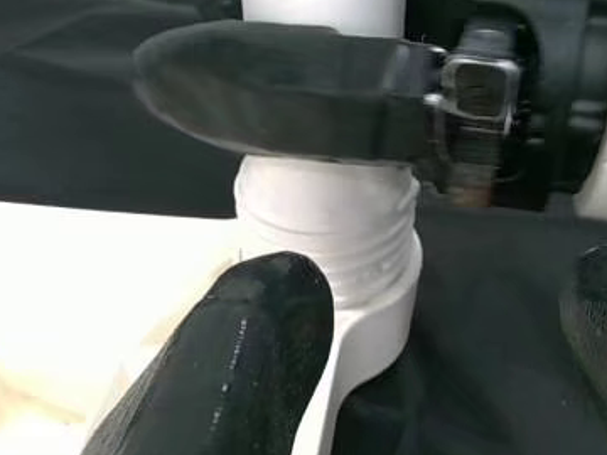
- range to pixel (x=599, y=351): 8.5 cm
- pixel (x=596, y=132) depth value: 12.5 cm
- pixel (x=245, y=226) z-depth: 19.5 cm
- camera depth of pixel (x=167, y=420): 6.3 cm
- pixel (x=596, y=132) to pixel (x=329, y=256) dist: 8.1 cm
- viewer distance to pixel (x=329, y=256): 18.4 cm
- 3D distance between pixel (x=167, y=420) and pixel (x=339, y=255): 12.3 cm
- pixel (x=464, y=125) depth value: 12.5 cm
